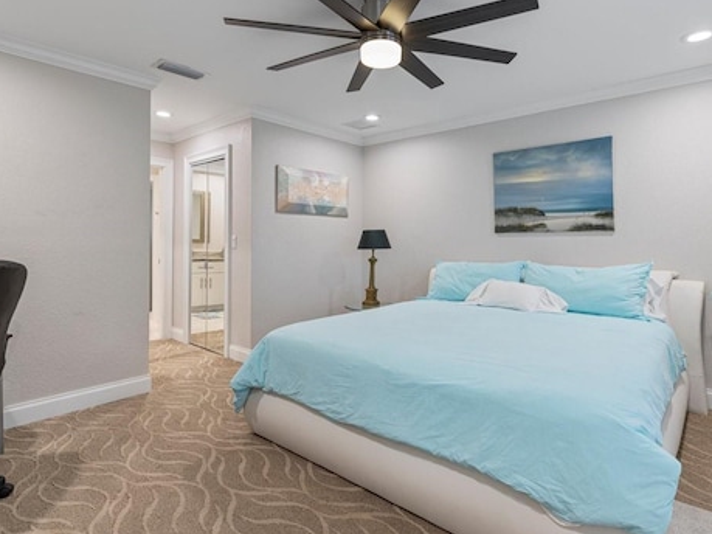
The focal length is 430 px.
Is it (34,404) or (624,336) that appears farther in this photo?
(34,404)

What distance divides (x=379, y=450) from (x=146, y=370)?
2386 mm

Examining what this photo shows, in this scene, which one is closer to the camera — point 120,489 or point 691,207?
point 120,489

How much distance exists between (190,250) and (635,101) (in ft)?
15.3

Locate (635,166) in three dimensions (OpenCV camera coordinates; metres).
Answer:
(2.28, -0.82, 3.35)

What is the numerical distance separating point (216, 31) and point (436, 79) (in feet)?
4.61

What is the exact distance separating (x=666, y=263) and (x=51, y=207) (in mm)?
4546

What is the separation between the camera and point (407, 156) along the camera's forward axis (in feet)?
16.0

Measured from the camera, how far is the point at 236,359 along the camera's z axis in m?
4.49

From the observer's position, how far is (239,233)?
14.5ft

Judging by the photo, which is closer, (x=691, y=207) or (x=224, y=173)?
(x=691, y=207)

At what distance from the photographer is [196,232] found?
5.02m

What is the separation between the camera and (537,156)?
3847mm

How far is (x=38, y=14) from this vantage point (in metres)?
2.51

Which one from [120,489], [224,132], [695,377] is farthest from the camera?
[224,132]

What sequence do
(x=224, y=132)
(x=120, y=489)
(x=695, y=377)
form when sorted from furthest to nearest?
(x=224, y=132) → (x=695, y=377) → (x=120, y=489)

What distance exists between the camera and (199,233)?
5.01 m

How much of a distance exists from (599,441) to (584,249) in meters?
2.64

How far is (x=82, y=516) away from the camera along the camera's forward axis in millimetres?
2011

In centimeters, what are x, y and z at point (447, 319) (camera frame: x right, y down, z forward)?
(64, 35, 297)

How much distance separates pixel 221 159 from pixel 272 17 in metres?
2.37

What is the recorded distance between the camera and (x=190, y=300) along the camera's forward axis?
5.06m

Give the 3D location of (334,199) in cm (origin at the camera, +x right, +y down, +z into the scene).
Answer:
(-24, -79, 499)
